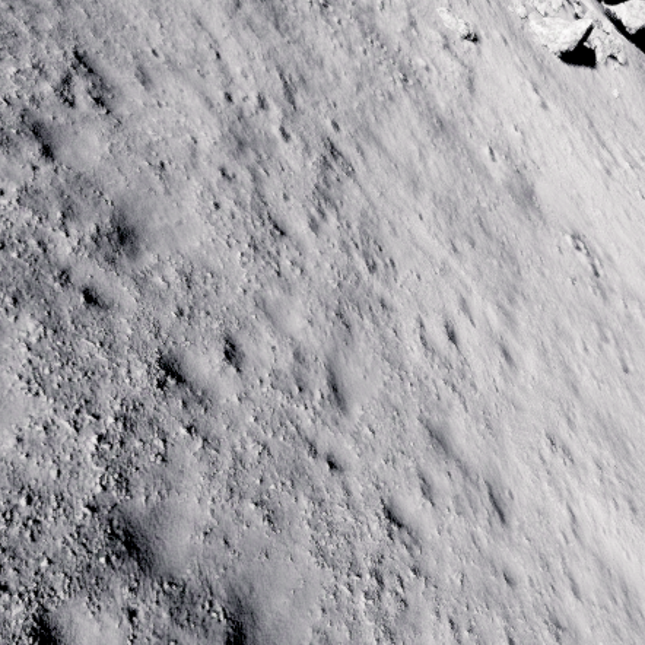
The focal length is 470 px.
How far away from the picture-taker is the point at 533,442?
10.6 meters

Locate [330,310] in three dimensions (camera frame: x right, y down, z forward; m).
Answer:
(0.18, -0.21, 9.06)

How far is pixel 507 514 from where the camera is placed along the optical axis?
349 inches

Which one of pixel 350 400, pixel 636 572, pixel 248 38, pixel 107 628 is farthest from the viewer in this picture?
pixel 248 38

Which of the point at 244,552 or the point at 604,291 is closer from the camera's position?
the point at 244,552

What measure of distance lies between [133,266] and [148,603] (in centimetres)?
436

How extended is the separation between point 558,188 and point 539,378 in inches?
423

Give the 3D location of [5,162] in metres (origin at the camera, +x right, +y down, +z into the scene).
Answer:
(-4.14, -2.06, 6.55)

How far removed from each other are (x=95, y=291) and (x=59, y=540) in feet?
10.1

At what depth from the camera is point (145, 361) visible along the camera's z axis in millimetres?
6238

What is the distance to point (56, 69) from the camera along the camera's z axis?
8.03 meters

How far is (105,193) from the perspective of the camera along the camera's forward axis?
24.0 ft

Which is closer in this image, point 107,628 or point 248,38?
point 107,628

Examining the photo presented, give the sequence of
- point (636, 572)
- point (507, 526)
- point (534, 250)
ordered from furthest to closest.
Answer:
point (534, 250), point (636, 572), point (507, 526)

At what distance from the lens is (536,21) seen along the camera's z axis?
28833mm

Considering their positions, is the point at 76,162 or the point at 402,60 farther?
the point at 402,60

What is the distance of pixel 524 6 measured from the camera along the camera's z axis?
29.2 metres

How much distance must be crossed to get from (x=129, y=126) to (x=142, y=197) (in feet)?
5.17

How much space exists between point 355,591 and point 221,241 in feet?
19.5

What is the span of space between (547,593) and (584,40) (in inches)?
1268

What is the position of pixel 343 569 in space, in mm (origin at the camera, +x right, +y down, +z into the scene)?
(308, 3487, 6332)

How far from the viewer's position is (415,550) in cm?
719

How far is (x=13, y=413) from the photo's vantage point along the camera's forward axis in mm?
5014
